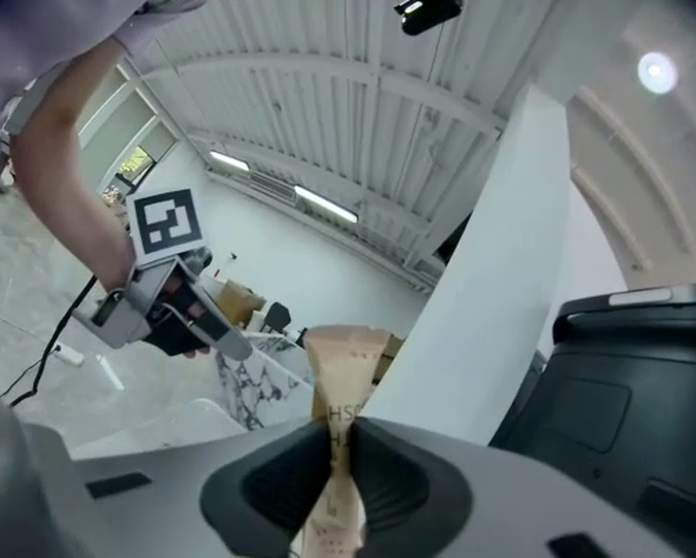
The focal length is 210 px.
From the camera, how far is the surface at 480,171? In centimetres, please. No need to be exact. Roughly 160 centimetres from the viewpoint.
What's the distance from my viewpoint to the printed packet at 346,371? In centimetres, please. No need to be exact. I'd estimate 10 centimetres.
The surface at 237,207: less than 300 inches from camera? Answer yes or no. yes
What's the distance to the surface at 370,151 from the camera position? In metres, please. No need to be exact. Looks like 2.39 metres.
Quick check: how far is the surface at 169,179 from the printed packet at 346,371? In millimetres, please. Estimated: 5520 millimetres.
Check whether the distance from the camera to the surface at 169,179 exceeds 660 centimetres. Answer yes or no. no
